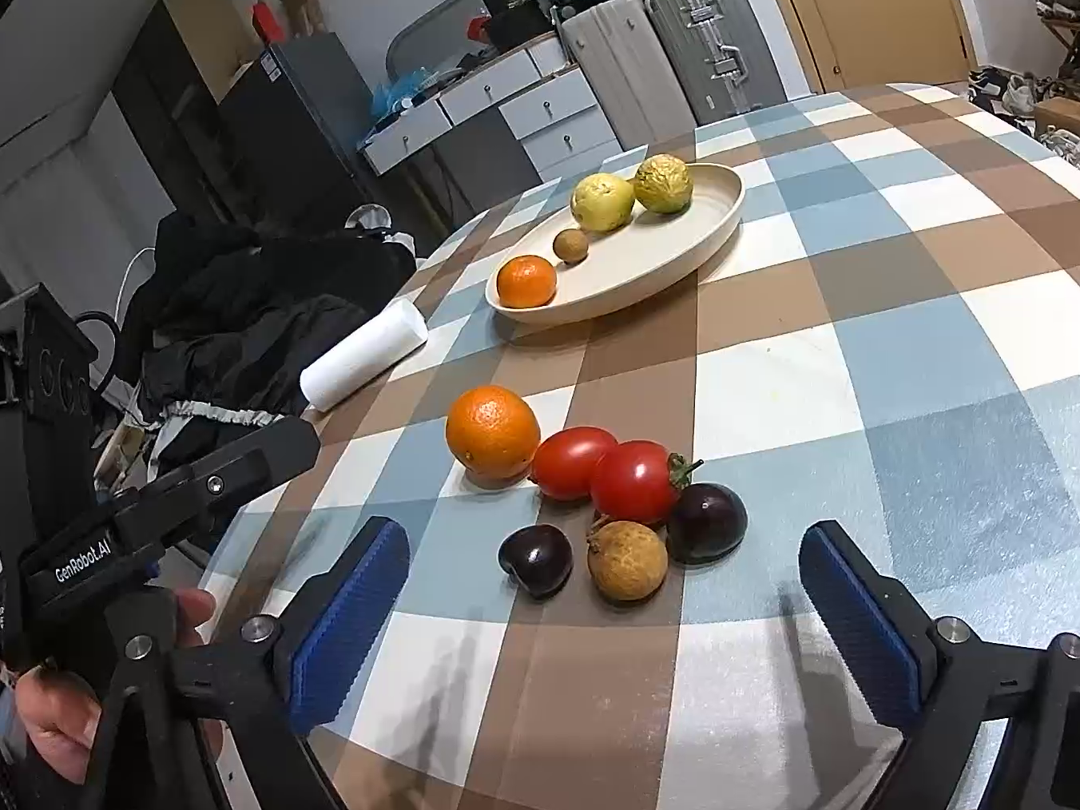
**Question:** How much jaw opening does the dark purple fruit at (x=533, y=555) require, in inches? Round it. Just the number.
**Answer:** 1

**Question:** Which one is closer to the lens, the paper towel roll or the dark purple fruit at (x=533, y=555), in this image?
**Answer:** dark purple fruit

